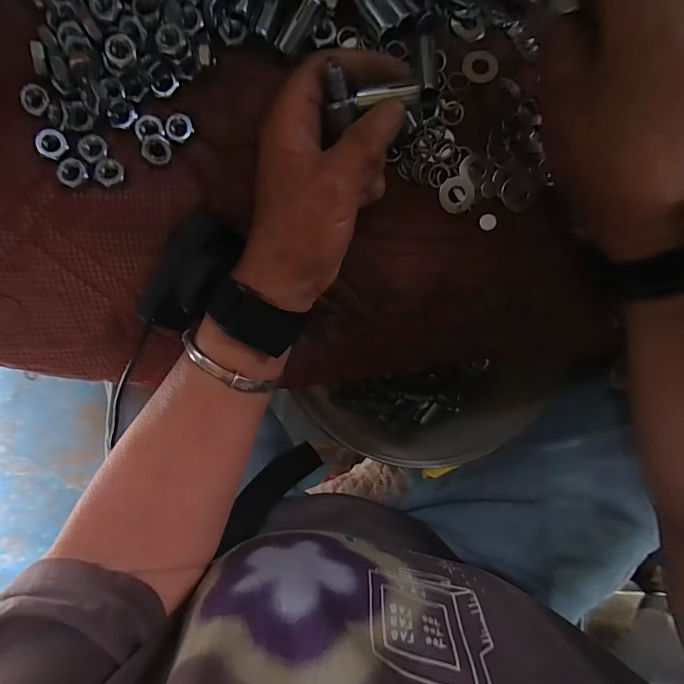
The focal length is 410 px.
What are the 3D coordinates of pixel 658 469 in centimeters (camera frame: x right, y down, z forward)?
(18.6, 7.5, 24.3)

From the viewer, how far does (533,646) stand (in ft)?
0.702

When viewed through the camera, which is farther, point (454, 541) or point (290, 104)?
point (454, 541)

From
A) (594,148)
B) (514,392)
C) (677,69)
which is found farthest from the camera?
(514,392)

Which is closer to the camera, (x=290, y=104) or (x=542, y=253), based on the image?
(x=290, y=104)

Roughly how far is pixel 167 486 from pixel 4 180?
201 mm

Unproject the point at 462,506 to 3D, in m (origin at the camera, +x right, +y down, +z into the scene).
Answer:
(0.112, 0.154, 0.387)

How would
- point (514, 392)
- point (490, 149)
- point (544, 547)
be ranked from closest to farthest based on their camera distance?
point (490, 149) → point (544, 547) → point (514, 392)

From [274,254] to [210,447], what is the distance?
0.111m

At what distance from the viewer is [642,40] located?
0.538 feet

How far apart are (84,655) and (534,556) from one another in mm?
315

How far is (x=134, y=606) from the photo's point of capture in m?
0.203

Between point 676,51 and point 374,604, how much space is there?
283 millimetres

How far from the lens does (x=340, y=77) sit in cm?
19.6

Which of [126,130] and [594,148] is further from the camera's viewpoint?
[126,130]

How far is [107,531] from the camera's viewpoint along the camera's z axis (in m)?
0.219

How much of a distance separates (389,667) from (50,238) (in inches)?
11.62

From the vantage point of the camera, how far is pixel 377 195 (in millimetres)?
236

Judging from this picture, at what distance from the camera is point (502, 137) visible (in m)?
0.253

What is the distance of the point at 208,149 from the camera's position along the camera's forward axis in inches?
9.77

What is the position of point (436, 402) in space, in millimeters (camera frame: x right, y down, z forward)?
(117, 76, 515)

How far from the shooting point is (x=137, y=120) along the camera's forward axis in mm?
242
